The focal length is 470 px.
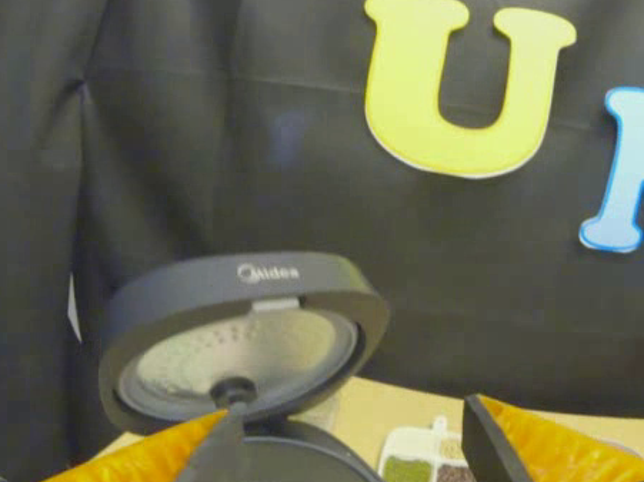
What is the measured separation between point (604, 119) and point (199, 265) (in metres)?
0.71

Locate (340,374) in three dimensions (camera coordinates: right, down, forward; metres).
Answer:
(0.017, 0.151, 0.437)

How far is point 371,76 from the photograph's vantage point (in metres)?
0.72

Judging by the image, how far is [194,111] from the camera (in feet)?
2.58

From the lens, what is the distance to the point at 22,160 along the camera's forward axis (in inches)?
26.81

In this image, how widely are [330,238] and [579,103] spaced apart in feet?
1.69

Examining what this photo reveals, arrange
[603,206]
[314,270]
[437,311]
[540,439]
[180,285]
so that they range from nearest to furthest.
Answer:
[540,439] < [180,285] < [314,270] < [603,206] < [437,311]

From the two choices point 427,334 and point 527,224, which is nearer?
point 527,224

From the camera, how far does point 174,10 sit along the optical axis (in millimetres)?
730

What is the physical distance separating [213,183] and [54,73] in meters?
0.40

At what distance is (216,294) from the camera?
0.853ft

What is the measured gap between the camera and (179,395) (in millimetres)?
376

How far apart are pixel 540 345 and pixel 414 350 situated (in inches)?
9.52

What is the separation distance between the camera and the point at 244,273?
0.28m

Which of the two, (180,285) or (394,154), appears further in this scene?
(394,154)

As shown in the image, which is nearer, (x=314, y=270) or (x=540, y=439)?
(x=540, y=439)

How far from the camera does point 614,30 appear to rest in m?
0.59

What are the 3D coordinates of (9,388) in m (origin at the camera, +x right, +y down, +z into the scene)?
(-0.619, 0.350, 0.706)

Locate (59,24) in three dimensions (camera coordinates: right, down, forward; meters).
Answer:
(-0.502, -0.438, 0.658)

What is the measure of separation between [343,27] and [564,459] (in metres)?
0.79

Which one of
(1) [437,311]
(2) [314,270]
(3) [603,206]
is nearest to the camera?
(2) [314,270]

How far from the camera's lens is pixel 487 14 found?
2.120 feet

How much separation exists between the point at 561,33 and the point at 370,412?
81.4cm
